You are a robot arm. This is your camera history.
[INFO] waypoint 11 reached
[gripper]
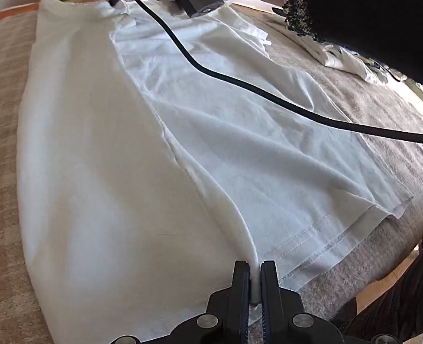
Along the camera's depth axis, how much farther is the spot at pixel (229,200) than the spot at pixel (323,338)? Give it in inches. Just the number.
3.6
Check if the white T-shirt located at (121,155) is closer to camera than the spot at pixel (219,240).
No.
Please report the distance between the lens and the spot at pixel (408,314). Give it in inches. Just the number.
9.5
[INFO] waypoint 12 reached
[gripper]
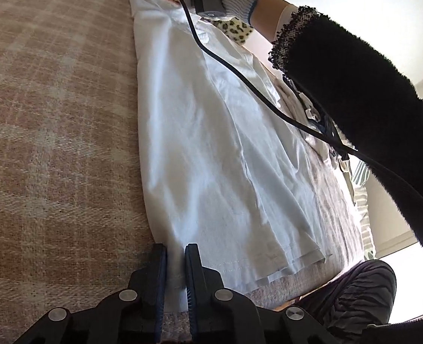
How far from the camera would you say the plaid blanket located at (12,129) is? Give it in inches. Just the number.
3.4
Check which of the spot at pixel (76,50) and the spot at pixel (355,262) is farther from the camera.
spot at pixel (355,262)
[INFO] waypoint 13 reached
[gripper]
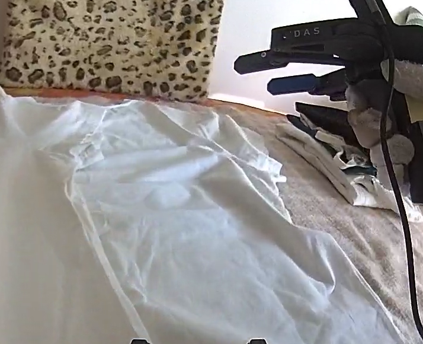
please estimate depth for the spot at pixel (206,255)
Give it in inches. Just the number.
11.2
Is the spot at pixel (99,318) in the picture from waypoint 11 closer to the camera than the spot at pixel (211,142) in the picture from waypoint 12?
Yes.
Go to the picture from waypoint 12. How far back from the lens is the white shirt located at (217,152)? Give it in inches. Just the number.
7.5
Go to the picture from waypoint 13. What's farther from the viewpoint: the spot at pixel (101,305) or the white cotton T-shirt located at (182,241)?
white cotton T-shirt located at (182,241)
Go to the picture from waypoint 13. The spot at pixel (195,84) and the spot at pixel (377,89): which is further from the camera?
spot at pixel (195,84)
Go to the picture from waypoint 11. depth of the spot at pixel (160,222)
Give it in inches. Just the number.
5.4
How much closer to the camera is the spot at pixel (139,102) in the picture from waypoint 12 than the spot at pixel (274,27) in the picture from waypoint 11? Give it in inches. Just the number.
12.5
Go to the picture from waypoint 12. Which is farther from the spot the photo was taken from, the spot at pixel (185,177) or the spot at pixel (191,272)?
spot at pixel (185,177)
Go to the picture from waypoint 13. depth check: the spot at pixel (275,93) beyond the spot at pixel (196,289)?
Yes.
